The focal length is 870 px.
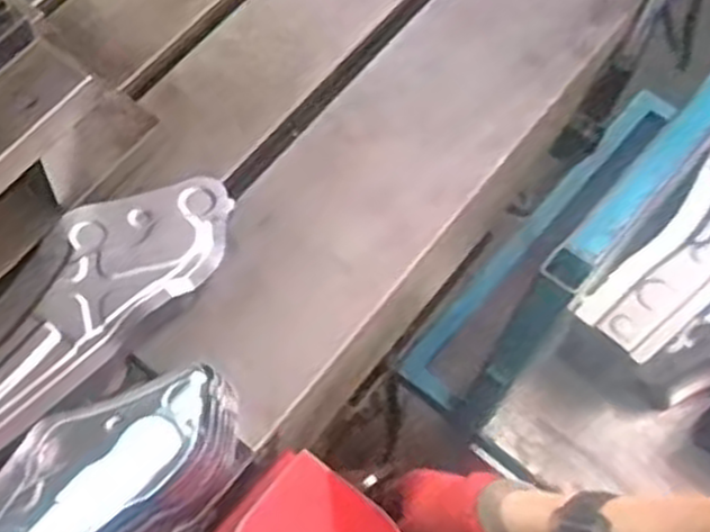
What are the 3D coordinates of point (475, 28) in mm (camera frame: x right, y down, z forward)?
(117, -242, 939)

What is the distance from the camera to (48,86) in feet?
2.162

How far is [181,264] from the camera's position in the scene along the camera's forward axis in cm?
71.5

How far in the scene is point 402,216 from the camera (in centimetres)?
82.6

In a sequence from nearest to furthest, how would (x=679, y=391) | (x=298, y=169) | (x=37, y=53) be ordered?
1. (x=37, y=53)
2. (x=298, y=169)
3. (x=679, y=391)

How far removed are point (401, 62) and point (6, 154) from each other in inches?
16.60

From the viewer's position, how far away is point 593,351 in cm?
123.3

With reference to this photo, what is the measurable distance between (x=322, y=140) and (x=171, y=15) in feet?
0.753

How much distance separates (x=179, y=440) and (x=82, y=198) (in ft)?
0.945

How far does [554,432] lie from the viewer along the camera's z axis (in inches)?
46.63

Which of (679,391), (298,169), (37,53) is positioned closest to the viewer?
(37,53)

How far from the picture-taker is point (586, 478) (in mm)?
1146

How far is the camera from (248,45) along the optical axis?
88.8 cm

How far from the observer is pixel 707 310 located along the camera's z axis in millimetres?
1184

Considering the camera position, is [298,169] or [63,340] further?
[298,169]

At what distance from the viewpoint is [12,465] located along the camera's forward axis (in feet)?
1.910

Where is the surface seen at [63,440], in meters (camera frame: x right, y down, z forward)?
(-0.207, 0.123, 0.590)

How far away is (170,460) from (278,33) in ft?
1.636

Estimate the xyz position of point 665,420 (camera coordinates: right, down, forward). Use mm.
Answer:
(394, 203, 1208)

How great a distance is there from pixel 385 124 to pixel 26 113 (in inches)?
14.14

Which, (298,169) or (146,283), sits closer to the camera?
(146,283)

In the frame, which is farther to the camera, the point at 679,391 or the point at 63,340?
the point at 679,391

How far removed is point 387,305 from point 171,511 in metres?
0.303
